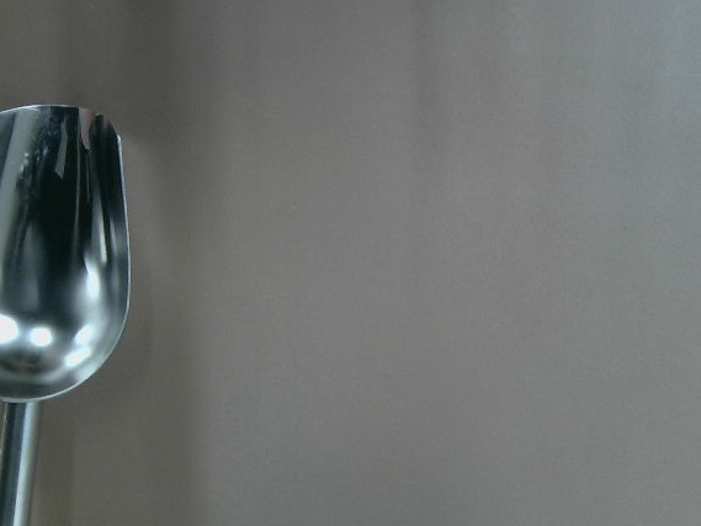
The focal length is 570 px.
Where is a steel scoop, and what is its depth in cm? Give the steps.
Location: (32, 267)
Edges: (32, 106), (32, 474)
Apparent span = 474 - 106 = 368 px
Physical span ≈ 18.5 cm
Depth = focal length · physical span / apparent span = 570 · 18.5 / 368 = 28.7 cm
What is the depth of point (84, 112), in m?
0.296
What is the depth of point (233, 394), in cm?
32.7
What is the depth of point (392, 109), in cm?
31.3
